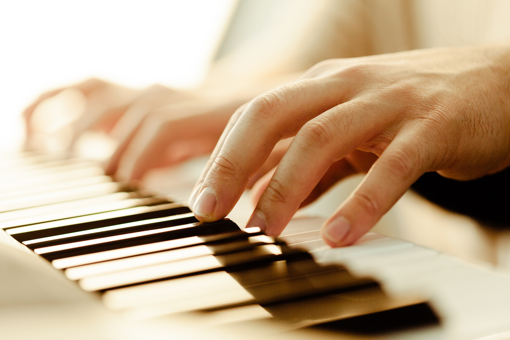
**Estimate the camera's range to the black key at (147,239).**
23.1 centimeters.

